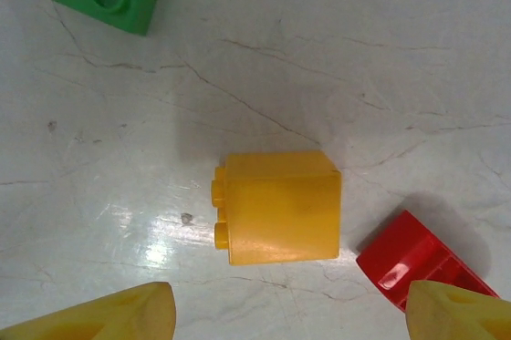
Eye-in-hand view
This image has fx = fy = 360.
Query: If each half of the frame held a separate inventory, which half's inventory, right or left, would contain the glossy red lego seen at column 406, row 254?
Result: right
Query: Imagine arms parked at each side of the frame. Which arm, right or left, would need to stretch more to reach the glossy red lego seen at column 406, row 254?
Result: left
